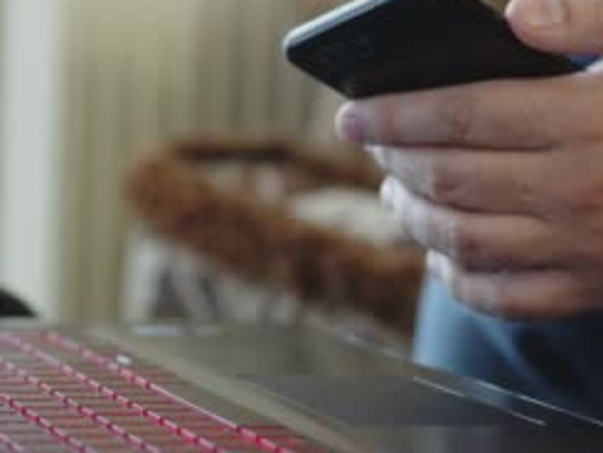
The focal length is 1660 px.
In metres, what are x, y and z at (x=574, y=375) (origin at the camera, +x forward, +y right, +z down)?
(0.68, 0.11, 0.06)

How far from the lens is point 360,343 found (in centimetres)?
65

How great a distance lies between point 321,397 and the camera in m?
0.50

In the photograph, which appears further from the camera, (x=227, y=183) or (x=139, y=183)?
(x=227, y=183)

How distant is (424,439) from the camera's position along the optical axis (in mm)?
441

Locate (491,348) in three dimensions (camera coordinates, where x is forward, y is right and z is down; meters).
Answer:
(0.71, 0.08, 0.05)

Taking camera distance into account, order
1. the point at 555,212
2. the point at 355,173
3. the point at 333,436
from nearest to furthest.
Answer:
the point at 333,436 → the point at 555,212 → the point at 355,173

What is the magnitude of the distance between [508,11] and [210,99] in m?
1.87

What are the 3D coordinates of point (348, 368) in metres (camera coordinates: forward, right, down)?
(0.58, 0.02, 0.05)

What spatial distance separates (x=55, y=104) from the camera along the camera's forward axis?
2.21 m

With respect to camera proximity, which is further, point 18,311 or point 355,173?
point 355,173

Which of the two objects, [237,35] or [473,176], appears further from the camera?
[237,35]

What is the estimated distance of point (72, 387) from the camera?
49cm

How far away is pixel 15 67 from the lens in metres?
2.22

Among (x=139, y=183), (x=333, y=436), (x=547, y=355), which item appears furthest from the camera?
(x=139, y=183)

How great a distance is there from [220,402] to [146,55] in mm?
1871

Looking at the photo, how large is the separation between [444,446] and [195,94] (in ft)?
6.39

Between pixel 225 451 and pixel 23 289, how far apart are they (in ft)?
6.28

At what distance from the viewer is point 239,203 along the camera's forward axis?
161 centimetres

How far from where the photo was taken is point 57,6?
7.22 ft

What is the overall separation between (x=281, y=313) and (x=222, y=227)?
0.42 feet

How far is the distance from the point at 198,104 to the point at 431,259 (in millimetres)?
1754

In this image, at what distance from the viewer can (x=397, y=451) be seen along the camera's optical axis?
420mm
